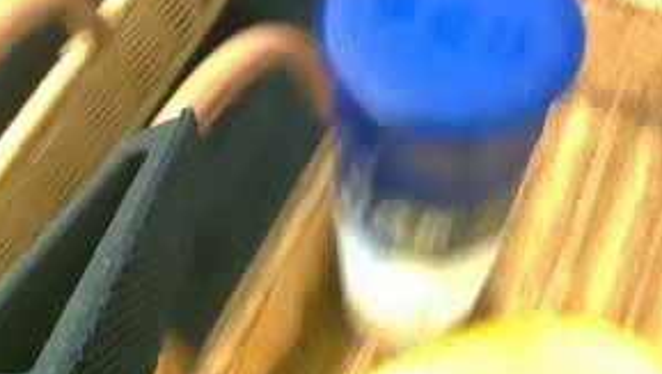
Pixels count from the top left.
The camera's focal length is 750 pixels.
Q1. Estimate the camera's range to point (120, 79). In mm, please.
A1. 305 mm

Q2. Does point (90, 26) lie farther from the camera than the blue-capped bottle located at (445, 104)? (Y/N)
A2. Y

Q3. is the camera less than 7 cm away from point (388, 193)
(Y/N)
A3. N

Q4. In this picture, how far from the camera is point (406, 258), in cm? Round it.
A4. 19 cm

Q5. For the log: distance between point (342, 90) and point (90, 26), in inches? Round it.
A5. 6 in

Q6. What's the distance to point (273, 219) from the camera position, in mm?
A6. 316 mm

